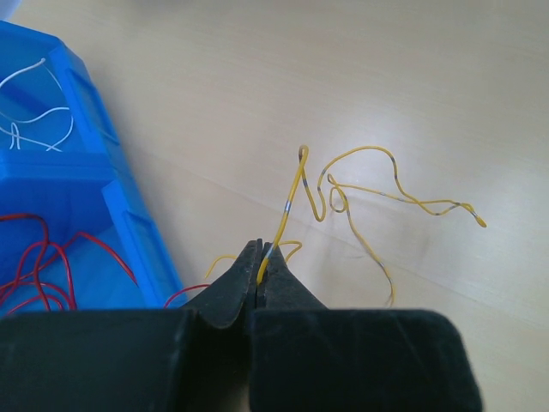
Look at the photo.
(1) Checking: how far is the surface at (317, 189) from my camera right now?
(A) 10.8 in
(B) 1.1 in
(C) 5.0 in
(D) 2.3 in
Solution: A
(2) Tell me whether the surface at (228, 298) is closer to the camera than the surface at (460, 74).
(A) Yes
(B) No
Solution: A
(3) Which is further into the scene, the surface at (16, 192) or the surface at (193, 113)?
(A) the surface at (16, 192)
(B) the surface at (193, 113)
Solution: B
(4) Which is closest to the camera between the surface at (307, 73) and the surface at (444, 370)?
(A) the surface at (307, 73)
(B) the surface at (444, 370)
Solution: B
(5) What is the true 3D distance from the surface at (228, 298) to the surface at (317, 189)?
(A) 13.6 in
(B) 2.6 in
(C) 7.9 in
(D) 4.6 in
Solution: C
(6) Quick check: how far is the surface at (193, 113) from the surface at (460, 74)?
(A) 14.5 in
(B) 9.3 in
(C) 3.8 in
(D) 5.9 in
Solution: B
